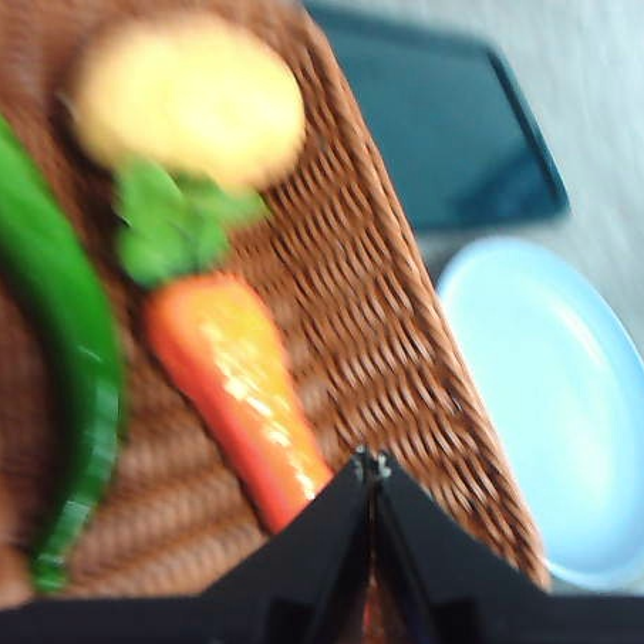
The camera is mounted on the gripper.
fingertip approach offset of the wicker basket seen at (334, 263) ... 16.4 cm
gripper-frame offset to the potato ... left by 6.6 cm, up by 7.4 cm, forward by 13.2 cm
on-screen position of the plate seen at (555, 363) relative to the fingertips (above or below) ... above
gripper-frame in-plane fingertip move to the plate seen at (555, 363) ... right by 11.8 cm, down by 8.7 cm
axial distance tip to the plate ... 27.0 cm
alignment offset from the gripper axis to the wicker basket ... left by 1.6 cm, up by 0.4 cm
